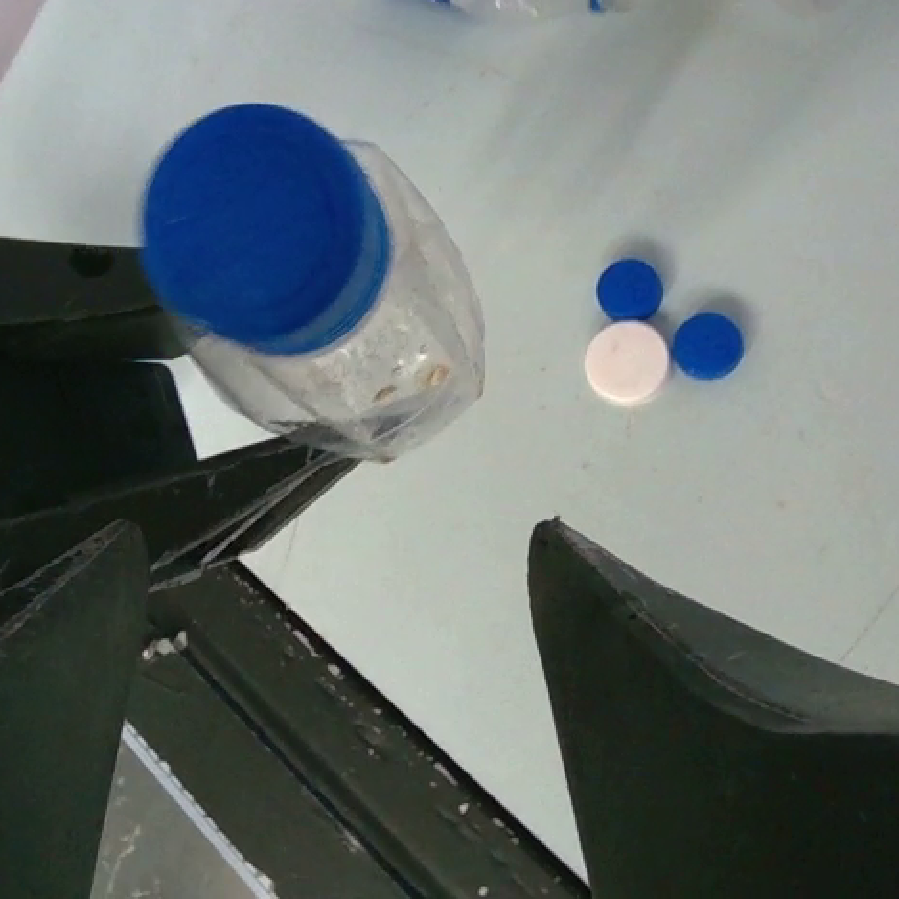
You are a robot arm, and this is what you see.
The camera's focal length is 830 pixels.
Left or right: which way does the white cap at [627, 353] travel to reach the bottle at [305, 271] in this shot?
Left.
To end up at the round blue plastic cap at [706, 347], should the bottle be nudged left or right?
Right.
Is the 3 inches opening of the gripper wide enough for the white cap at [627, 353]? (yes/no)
Yes.
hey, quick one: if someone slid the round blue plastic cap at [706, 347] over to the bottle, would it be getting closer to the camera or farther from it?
Closer.
